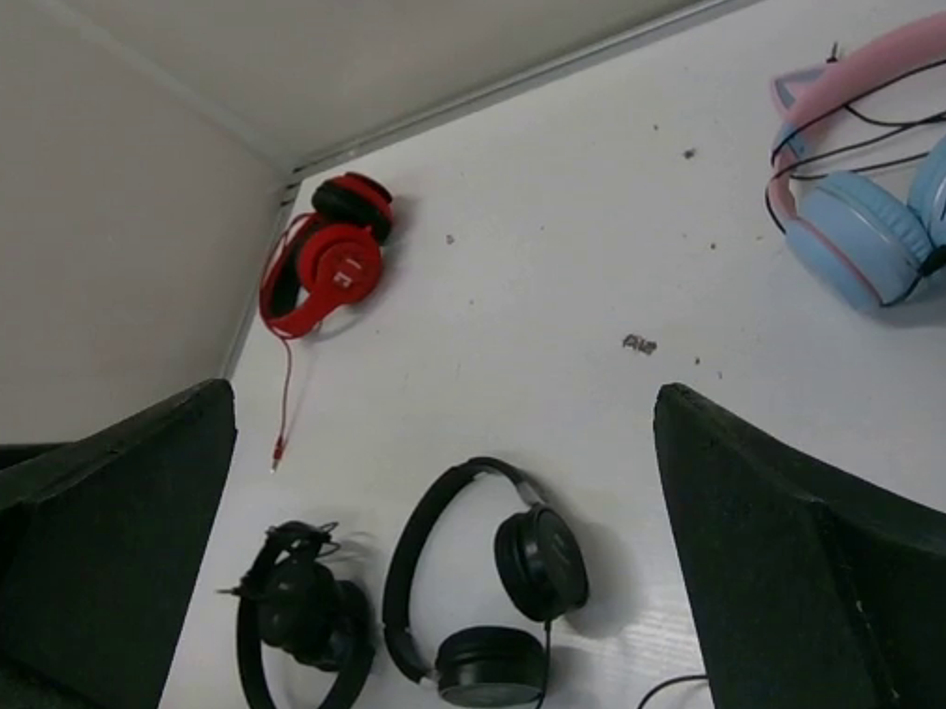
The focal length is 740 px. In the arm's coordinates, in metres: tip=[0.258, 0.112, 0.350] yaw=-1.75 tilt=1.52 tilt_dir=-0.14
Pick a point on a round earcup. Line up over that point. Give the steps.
Round earcup: at (853, 234)
Where the gripper would land: (888, 657)
Offset right in the image ≈ 0.062 m, ignoring height (the point only appears left of the landing spot because of the viewpoint)
Offset up in the image ≈ 0.191 m
Image right, in the arm's axes = (cos(yaw), sin(yaw)) = (cos(-1.75), sin(-1.75)) = (-0.178, -0.984)
Image up, in the arm's axes = (-sin(yaw), cos(yaw)) = (0.984, -0.178)
Move = offset right × image right + offset up × image up = 0.062 × (-0.178, -0.984) + 0.191 × (0.984, -0.178) = (0.177, -0.095) m
Goal = tip + move = (0.258, 0.112) + (0.177, -0.095) = (0.435, 0.017) m
Length of the move = √(0.177² + (-0.095)²) = 0.201 m
Lined up to begin with (within 0.02 m)? 0.201 ≥ 0.02, so no
